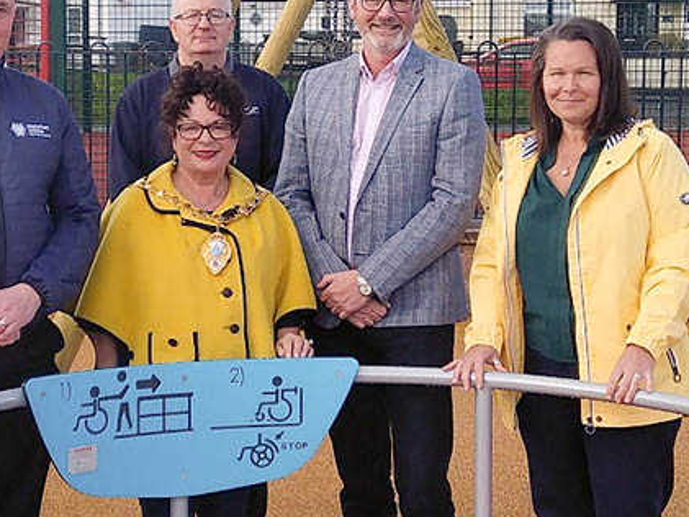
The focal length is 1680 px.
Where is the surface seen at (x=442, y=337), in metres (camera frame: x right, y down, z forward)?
(0.28, 0.23, 4.77)

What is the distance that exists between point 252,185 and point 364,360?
0.61 meters

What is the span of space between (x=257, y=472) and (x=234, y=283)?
0.62 metres

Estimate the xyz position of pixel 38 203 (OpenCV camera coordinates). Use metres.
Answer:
(-0.80, -0.14, 4.40)

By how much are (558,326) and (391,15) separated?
958 millimetres

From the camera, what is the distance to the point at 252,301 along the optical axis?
448 centimetres

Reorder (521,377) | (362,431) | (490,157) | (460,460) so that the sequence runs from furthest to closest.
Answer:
(490,157)
(460,460)
(362,431)
(521,377)

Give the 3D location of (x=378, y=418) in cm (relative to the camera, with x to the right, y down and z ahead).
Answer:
(10, 47, 493)

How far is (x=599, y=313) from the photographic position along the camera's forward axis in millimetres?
4332

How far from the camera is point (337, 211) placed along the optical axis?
476 centimetres

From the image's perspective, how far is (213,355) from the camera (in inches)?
176

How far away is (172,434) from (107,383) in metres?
0.23

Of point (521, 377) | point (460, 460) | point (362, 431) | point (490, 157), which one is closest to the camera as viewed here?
point (521, 377)

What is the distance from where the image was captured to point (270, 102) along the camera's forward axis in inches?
216

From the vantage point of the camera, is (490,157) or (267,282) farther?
(490,157)

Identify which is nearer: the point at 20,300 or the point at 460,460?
the point at 20,300

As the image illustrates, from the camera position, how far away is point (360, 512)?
16.3ft

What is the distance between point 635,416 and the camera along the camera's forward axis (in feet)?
14.1

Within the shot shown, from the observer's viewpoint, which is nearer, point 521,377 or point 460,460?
point 521,377

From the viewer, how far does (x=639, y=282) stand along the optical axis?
4.33 metres

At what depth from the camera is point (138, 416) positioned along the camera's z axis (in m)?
3.83

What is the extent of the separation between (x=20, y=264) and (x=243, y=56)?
8.45 m

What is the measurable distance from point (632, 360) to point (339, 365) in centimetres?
71
